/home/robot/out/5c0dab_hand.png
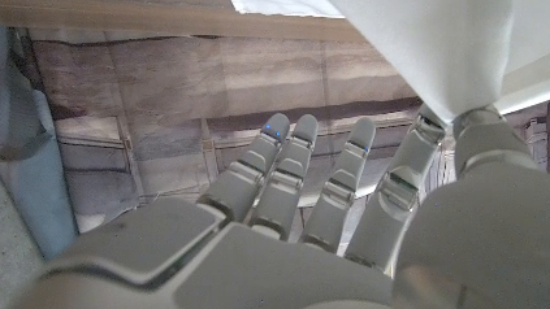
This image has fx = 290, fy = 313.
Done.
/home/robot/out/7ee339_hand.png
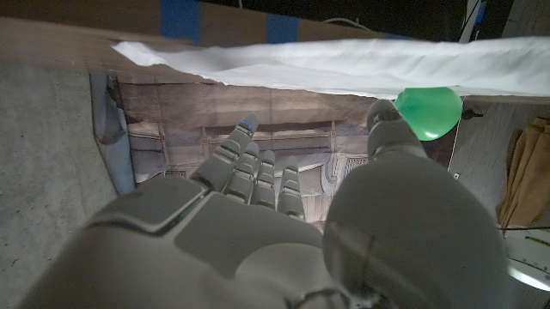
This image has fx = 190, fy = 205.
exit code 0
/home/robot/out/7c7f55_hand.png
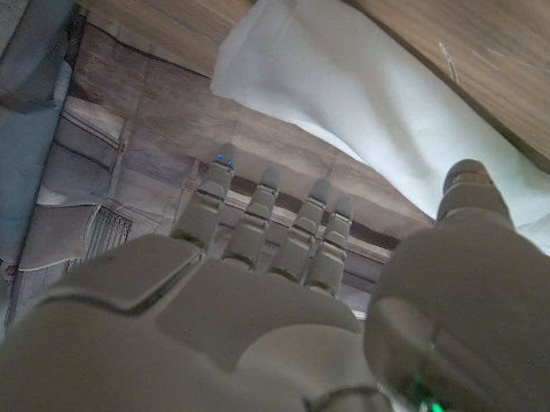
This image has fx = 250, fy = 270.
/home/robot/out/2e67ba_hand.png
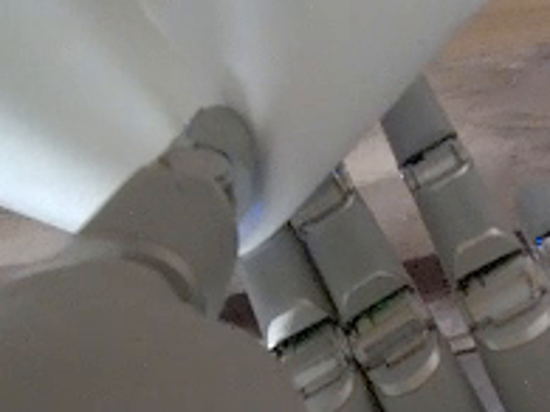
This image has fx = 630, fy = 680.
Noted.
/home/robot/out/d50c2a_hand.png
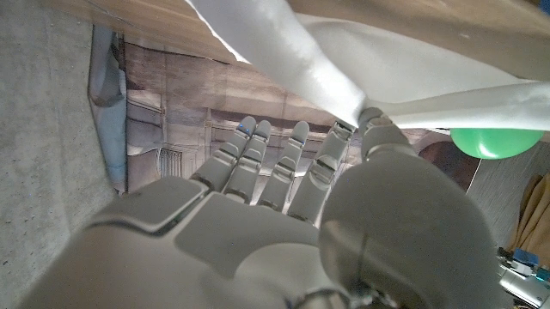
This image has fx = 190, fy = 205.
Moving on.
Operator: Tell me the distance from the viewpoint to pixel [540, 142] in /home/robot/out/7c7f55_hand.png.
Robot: 176 mm.
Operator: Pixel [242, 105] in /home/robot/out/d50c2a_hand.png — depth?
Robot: 777 mm.
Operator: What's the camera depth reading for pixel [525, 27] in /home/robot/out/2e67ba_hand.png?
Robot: 416 mm.
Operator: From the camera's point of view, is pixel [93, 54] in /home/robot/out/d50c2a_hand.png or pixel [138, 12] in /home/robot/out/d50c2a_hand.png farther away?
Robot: Pixel [93, 54] in /home/robot/out/d50c2a_hand.png.
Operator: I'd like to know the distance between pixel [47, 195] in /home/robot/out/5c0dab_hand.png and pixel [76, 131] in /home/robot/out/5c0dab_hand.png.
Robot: 133 mm.
